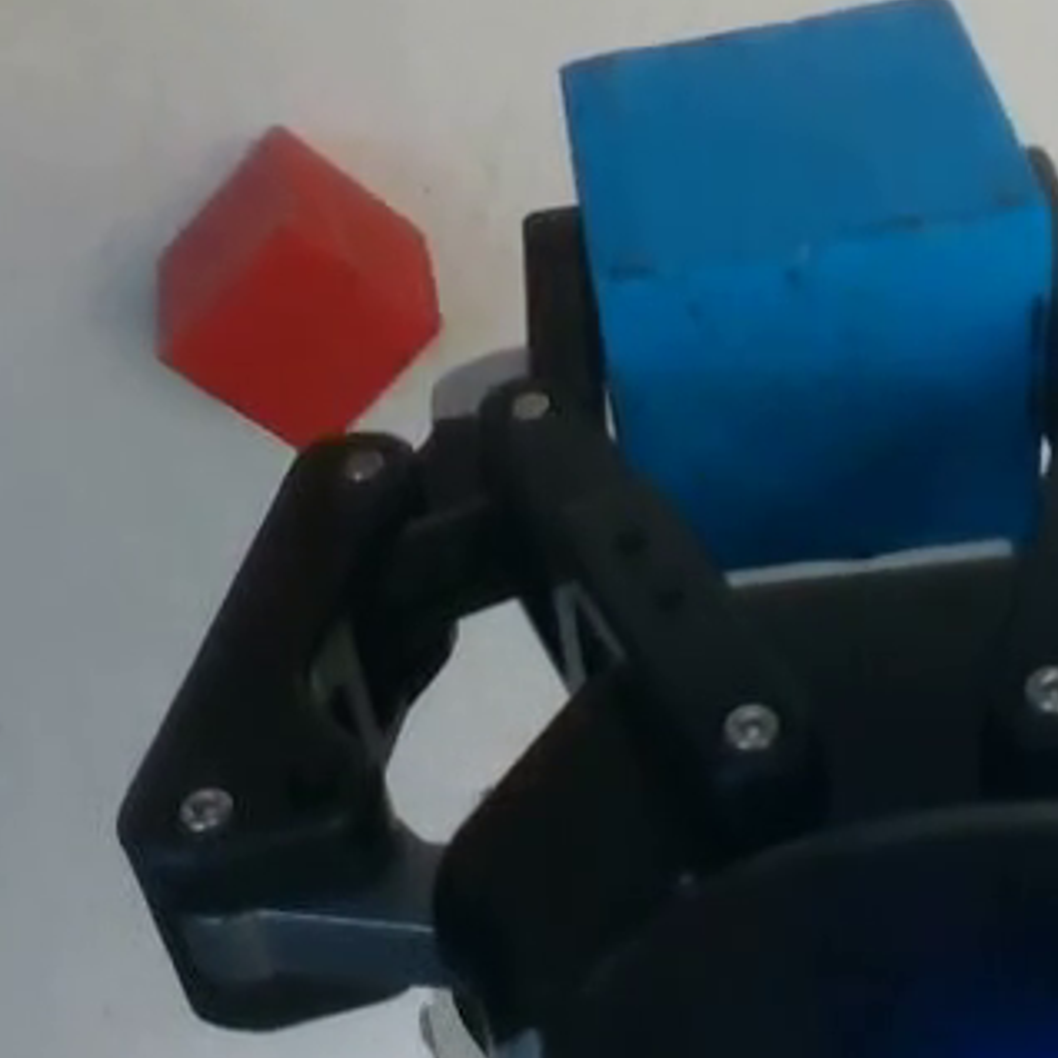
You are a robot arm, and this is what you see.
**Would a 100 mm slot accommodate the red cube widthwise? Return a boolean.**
True

